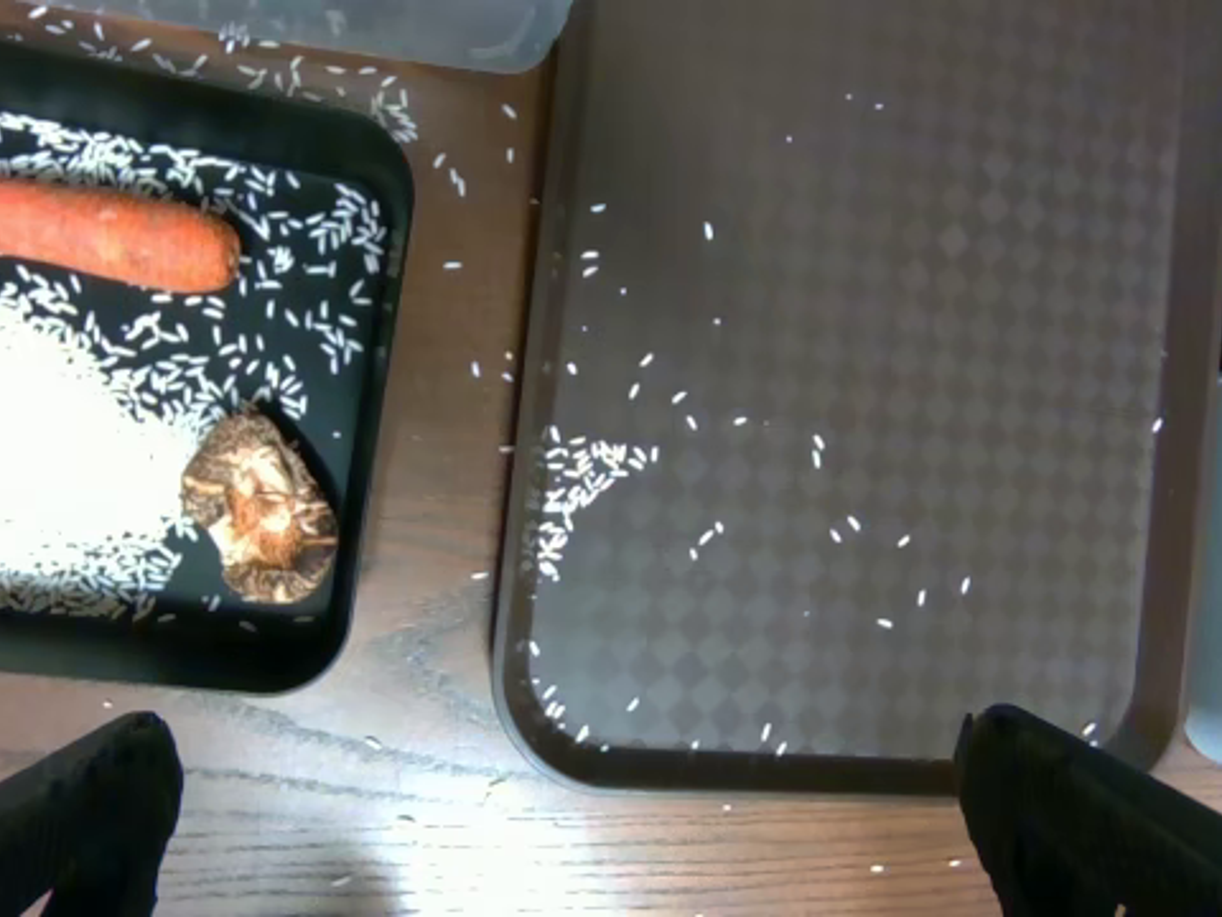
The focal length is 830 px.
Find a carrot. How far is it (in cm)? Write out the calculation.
Position in the image: (148, 243)
Edges: (6, 252), (20, 182)
Size in the image = sqrt((20 - 6)^2 + (252 - 182)^2) = 71 px
True size ≈ 2.3 cm
Depth = focal length * true size / size in the image = 830 * 2.3 / 71 = 26.9 cm
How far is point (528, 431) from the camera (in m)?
0.311
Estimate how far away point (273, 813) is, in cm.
29.5
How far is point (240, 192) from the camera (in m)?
0.292
